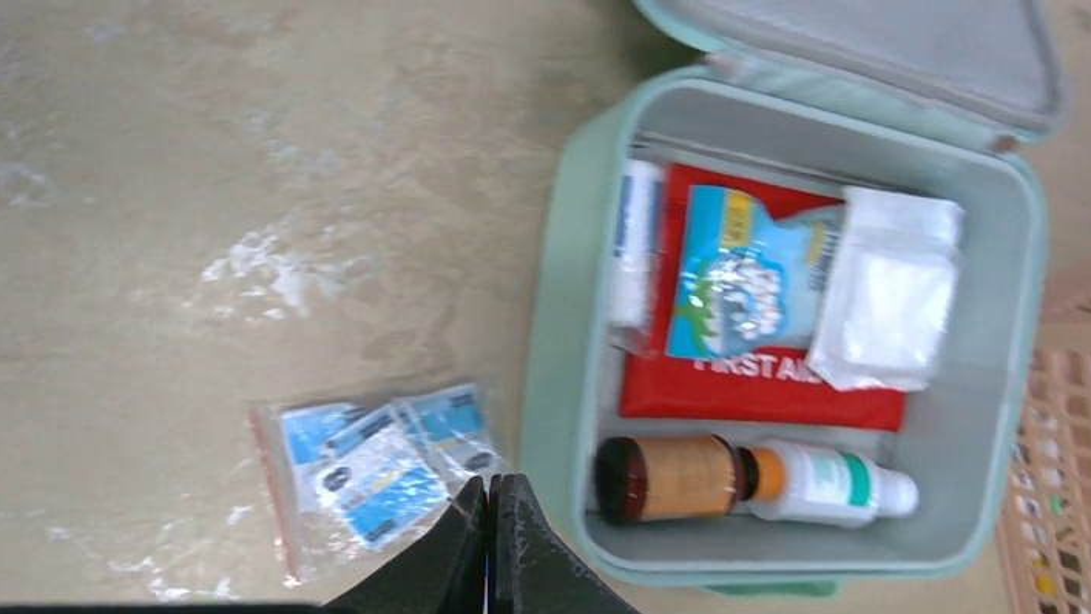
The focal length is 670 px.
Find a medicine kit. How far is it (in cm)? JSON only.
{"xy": [883, 96], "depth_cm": 30.3}
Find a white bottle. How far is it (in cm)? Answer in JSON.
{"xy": [823, 486], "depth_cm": 35.9}
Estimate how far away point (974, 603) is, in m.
0.480
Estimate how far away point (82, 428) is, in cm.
29.6
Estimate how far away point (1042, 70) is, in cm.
34.6
